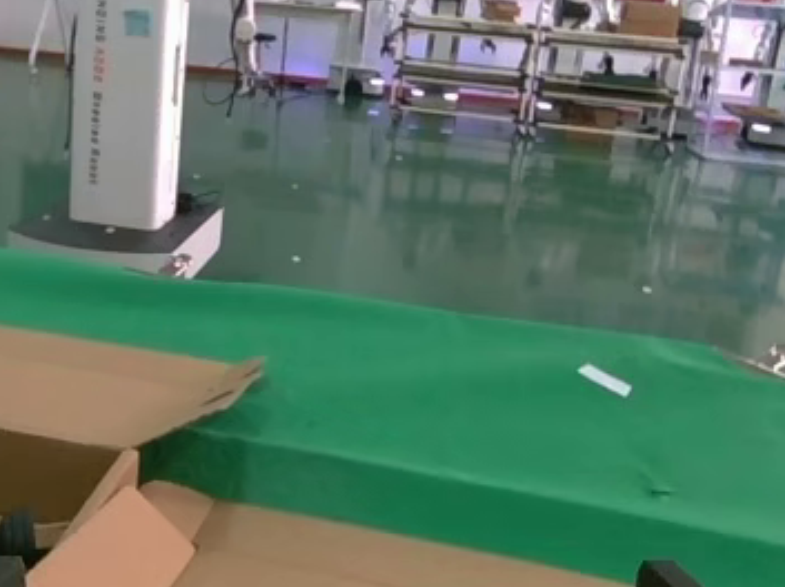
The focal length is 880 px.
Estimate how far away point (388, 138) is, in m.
5.399
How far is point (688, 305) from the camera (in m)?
3.164
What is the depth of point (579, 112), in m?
5.923
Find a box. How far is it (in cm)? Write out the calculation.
Pixel: (643, 18)
Edge pixels: (622, 16), (680, 22)
Apparent size = sqrt((680 - 622)^2 + (22 - 16)^2) = 58 px
Real size ≈ 36.1 cm
Depth = focal length * real size / apparent size = 880 * 36.1 / 58 = 547.7 cm
